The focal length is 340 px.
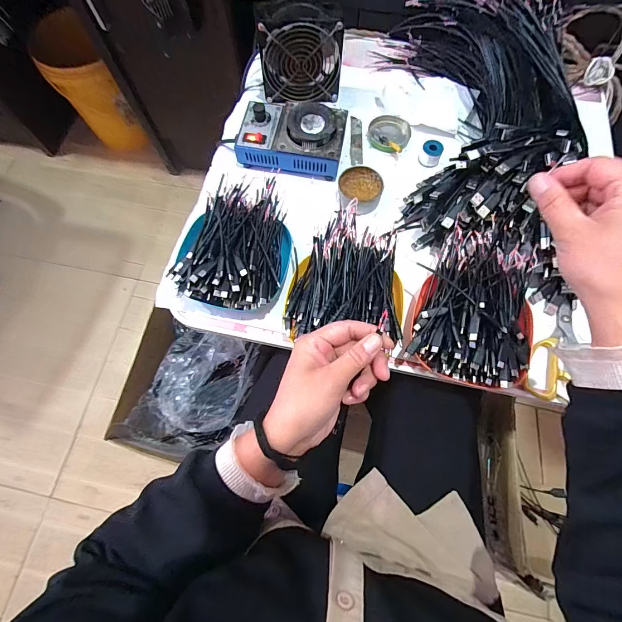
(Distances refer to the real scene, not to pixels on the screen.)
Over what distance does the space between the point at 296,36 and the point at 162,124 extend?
68.9cm

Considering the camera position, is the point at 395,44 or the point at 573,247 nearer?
the point at 573,247

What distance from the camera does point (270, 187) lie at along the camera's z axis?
44.4 cm

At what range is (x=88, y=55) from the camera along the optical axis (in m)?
0.992

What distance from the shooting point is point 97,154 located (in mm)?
1242

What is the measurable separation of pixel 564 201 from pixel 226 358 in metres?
0.570

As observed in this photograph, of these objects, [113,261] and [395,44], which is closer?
[395,44]

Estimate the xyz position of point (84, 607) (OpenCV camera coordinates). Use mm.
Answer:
(-155, 203, 231)

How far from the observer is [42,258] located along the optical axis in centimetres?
113.0

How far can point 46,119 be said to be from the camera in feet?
3.873

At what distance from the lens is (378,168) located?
51.8 centimetres

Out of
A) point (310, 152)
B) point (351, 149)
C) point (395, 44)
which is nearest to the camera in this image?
point (310, 152)

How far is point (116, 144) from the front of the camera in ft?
4.010

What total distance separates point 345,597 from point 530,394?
0.303 m

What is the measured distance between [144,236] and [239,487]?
1068 millimetres

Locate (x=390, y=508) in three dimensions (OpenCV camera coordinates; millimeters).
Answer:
(97, 241, 412)

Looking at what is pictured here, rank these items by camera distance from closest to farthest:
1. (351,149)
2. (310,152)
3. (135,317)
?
(310,152), (351,149), (135,317)

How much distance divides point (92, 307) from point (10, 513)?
1.762 feet

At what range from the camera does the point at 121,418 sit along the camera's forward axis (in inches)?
26.84

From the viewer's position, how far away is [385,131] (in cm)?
53.6

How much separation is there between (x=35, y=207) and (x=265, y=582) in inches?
56.50

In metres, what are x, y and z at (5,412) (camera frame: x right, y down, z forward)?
(-0.793, 0.262, 0.876)
